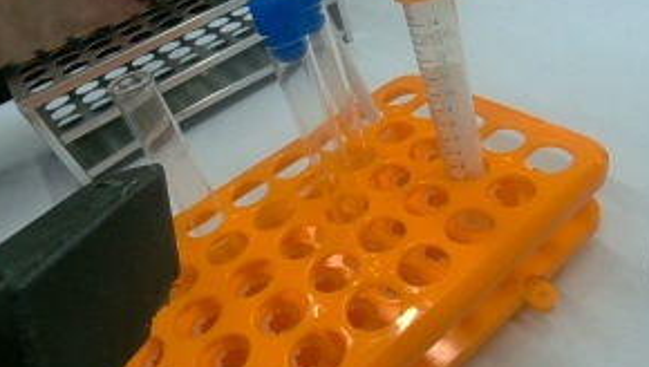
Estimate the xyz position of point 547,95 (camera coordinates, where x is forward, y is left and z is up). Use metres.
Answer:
(0.288, -0.139, 0.055)

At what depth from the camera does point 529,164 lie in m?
0.190

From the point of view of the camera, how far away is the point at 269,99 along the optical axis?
0.387 meters

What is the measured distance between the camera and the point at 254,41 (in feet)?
1.248

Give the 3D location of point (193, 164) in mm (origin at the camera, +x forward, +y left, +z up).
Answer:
(192, 49, 7)

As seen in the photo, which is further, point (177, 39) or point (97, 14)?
point (177, 39)

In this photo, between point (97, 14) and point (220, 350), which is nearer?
point (220, 350)

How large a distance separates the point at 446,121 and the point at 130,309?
12.6 centimetres

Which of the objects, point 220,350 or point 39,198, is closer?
point 220,350

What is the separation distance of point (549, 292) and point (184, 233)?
0.488 feet

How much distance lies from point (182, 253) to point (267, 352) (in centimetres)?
6.6

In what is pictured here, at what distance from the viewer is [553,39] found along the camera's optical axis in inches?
13.16

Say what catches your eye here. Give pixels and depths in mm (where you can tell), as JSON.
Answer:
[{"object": "orange-capped graduated tube", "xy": [437, 54], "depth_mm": 156}, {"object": "uncapped clear tube", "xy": [153, 133]}]

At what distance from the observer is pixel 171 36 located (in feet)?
1.145

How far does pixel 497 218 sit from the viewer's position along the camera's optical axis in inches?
6.52

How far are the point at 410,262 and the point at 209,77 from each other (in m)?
0.270

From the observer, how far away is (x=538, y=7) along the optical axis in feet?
1.241

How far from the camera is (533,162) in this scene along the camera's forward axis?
193mm
